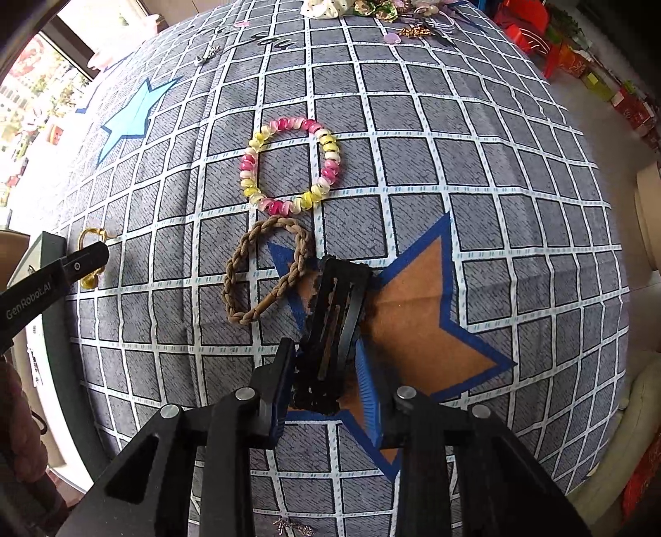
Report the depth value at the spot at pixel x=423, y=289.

Roughly 5.2 inches.

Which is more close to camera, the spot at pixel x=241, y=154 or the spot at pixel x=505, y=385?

The spot at pixel x=505, y=385.

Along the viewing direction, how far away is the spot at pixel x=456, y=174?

Roughly 5.4 inches.

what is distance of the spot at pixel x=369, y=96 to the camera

Roughly 5.9 inches.

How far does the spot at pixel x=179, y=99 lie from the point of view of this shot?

Roughly 6.6 inches.

